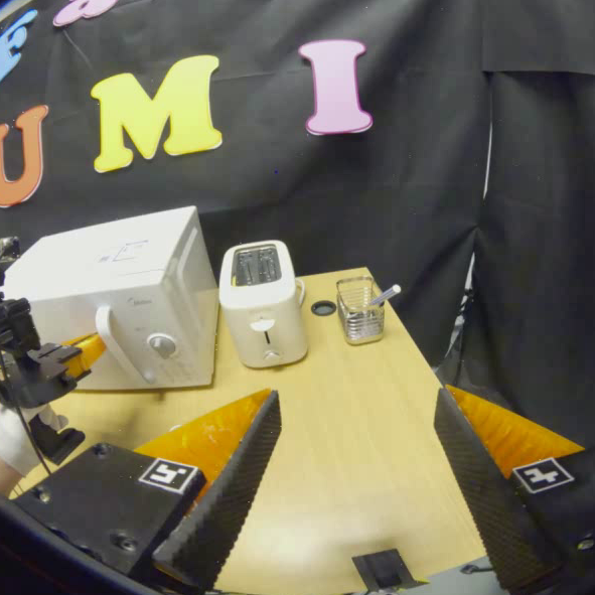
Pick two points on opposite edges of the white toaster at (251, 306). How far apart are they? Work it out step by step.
Actual span ≈ 12.3 cm
Edge pixels: (223, 311), (302, 298)
Span in the image = sqrt((302 - 223)^2 + (311 - 298)^2) = 80 px
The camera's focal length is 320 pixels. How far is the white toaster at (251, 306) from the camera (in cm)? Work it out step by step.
Distance = focal length * actual span / span in the image = 320 * 12.3 / 80 = 49.2 cm
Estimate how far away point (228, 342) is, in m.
0.57
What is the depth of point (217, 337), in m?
0.58
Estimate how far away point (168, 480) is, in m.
0.06
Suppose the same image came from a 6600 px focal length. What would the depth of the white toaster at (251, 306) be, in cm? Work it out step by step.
Distance = focal length * actual span / span in the image = 6600 * 12.3 / 80 = 1014.8 cm
